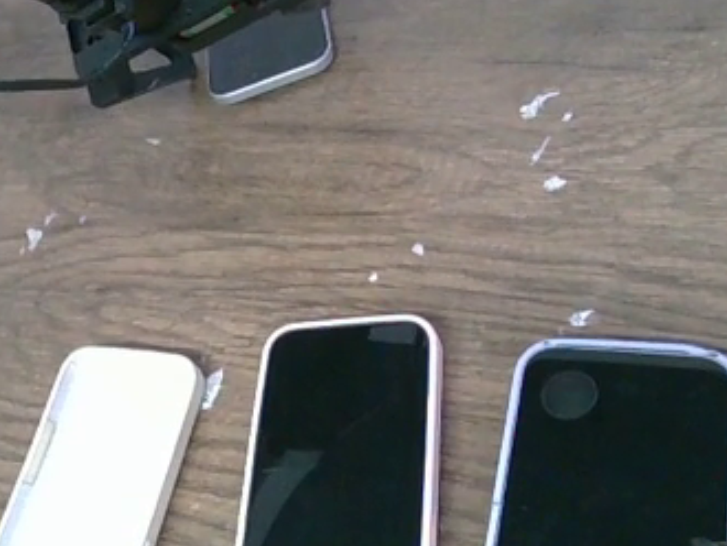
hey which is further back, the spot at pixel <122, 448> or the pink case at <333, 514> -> The spot at pixel <122, 448>
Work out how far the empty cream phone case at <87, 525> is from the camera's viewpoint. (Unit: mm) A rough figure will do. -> 358 millimeters
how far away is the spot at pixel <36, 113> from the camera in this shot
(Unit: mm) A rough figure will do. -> 529 millimeters
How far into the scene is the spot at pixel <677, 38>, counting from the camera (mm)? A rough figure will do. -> 400 millimeters
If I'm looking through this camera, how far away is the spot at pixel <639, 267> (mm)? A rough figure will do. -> 347 millimeters
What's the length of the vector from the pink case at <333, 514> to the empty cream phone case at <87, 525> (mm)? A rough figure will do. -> 116 millimeters
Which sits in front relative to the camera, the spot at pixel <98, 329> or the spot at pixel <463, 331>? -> The spot at pixel <463, 331>
